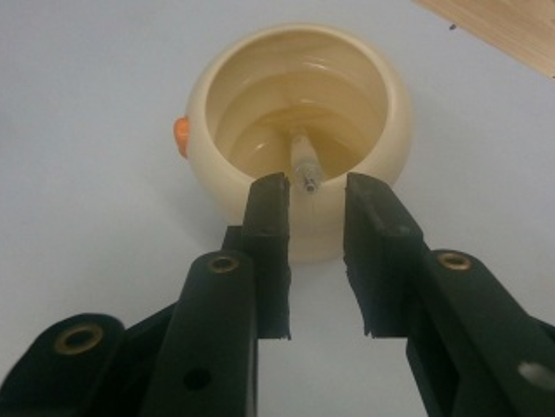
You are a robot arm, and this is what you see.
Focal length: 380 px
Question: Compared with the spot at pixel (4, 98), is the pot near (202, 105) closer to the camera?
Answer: yes

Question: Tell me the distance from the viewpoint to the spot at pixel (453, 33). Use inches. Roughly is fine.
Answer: 11 in

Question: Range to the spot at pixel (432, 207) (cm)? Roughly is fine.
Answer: 24 cm

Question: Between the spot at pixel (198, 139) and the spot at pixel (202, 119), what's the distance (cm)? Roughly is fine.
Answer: 1 cm

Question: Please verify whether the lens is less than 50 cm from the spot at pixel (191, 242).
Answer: yes

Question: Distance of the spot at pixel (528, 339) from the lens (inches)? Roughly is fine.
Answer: 2 in

